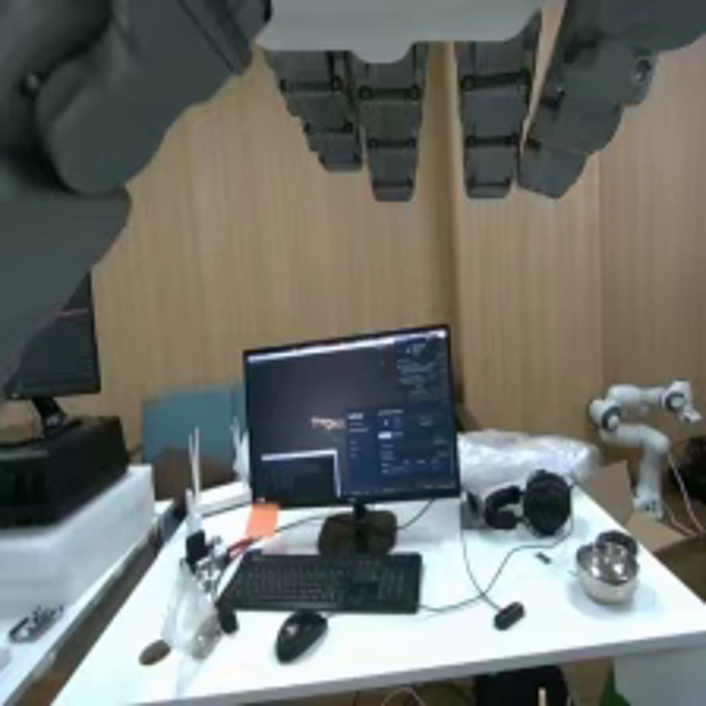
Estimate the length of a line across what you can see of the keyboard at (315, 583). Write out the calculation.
True size ~ 44.5 cm
Edge pixels: (228, 583), (420, 583)
Size in the image = 420 - 228 = 192 px
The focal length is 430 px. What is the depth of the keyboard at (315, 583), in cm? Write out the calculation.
Distance from the camera = focal length * true size / size in the image = 430 * 44.5 / 192 = 99.7 cm
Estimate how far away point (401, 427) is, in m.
1.100
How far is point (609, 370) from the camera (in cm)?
287.9
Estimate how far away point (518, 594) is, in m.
0.887
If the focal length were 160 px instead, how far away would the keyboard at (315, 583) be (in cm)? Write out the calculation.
Distance from the camera = focal length * true size / size in the image = 160 * 44.5 / 192 = 37.1 cm
